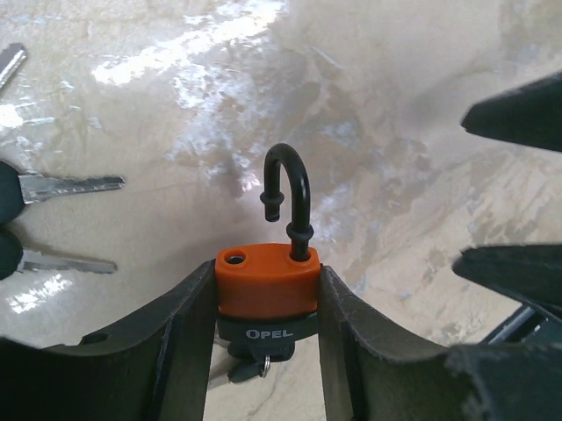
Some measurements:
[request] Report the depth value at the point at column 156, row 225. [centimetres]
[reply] Close to 16 cm.
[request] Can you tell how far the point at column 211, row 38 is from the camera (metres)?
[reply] It's about 0.15 m away.
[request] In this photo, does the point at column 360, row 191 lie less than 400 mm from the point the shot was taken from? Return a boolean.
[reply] True
